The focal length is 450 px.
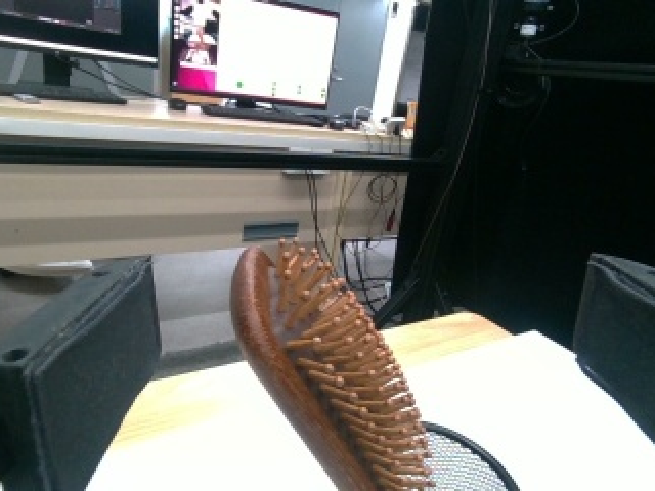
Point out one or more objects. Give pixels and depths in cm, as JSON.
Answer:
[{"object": "light wooden desk", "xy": [117, 195], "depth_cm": 125.3}]

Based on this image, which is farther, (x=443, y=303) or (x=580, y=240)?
(x=443, y=303)

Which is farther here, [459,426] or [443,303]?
[443,303]

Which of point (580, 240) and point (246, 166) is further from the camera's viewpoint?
point (580, 240)

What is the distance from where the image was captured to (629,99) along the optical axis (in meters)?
1.149

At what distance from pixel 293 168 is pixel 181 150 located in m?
0.290

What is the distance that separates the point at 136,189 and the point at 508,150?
1148 mm

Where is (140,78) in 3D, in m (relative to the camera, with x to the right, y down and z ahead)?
(-0.706, -0.628, 1.650)

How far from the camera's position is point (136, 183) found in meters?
1.265

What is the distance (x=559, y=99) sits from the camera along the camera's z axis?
1305 millimetres

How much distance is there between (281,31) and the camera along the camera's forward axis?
1621mm

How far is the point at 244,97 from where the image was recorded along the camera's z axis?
5.412 ft

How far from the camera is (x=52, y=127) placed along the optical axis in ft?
3.466

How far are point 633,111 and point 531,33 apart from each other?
0.376 meters

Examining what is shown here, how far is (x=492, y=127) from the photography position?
4.581 feet

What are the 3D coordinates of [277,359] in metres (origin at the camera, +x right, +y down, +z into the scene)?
(-0.016, 0.035, 0.138)

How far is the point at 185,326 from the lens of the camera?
5.179 feet

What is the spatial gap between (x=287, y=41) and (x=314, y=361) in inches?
67.12
